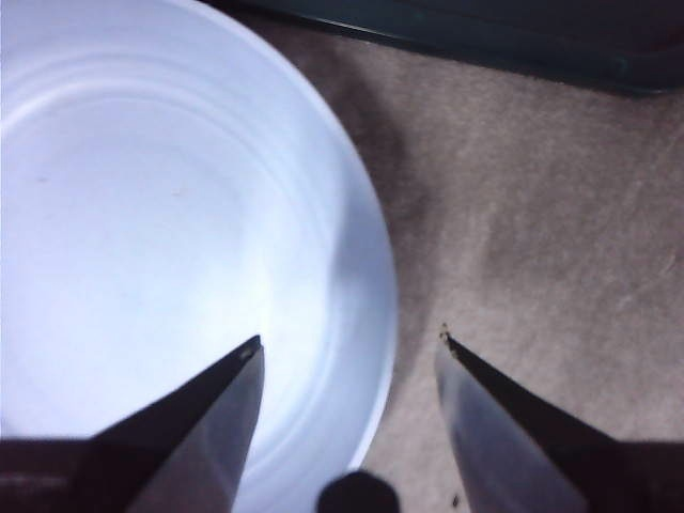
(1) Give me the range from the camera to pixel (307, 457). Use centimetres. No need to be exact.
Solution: Close to 16 centimetres.
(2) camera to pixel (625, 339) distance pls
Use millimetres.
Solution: 152 millimetres.
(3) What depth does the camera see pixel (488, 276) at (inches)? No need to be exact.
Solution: Roughly 6 inches from the viewpoint.
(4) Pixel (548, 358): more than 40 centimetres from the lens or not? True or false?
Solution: false
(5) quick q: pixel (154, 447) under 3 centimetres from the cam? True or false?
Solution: false
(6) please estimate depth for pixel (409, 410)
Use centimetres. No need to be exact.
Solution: It's about 16 centimetres away.
